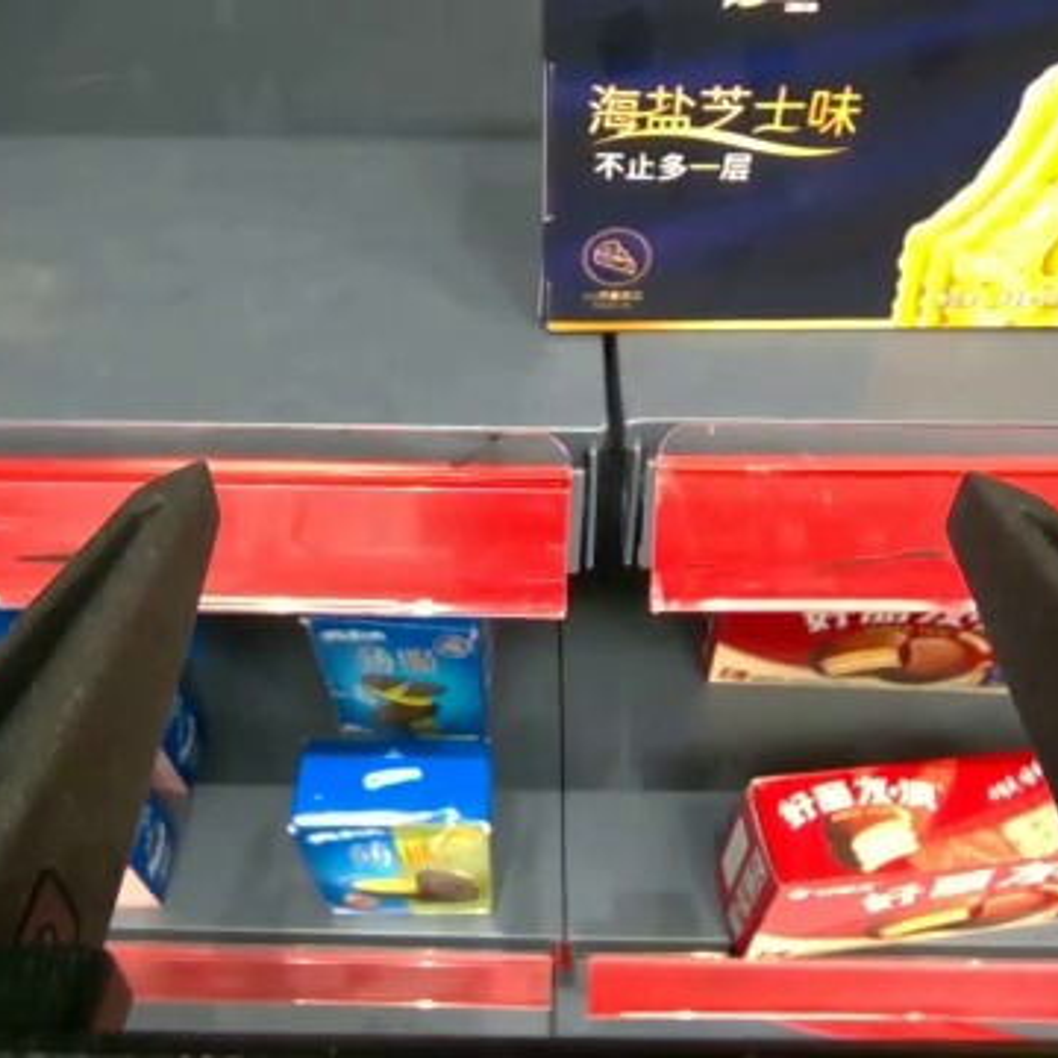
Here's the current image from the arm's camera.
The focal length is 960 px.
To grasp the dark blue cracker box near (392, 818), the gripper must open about 9.6 cm.
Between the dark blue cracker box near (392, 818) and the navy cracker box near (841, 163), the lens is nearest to the navy cracker box.
